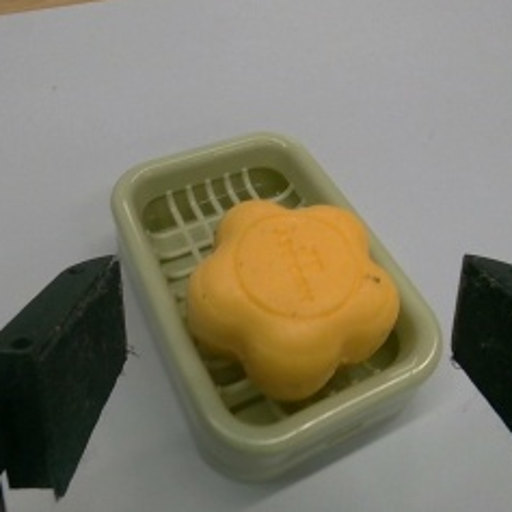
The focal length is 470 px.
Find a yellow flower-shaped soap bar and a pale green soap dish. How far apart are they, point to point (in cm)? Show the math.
Yellow flower-shaped soap bar: pixel (292, 307), depth ~ 13.2 cm
Pale green soap dish: pixel (260, 435), depth ~ 13.0 cm
Difference in the image plane ~ 3.6 cm
Depth difference = 13.2 - 13.0 = 0.2 cm
Distance = sqrt(difference in the image plane**2 + depth difference**2) = sqrt(3.6**2 + 0.2**2) = 3.6 cm
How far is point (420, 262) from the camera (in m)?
0.208
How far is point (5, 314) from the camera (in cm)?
18.4
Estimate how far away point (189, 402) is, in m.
0.141
